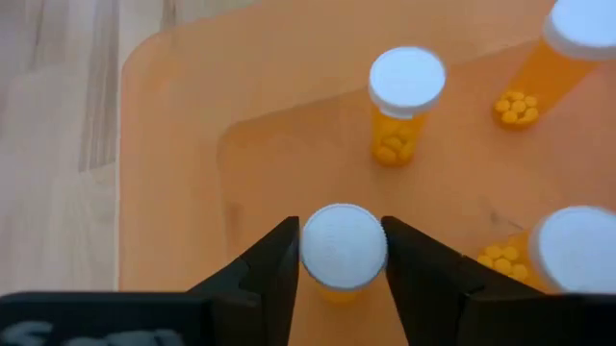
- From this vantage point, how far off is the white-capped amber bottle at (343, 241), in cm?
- 9.1 centimetres
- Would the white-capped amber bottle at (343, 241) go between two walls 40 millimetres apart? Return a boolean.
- True
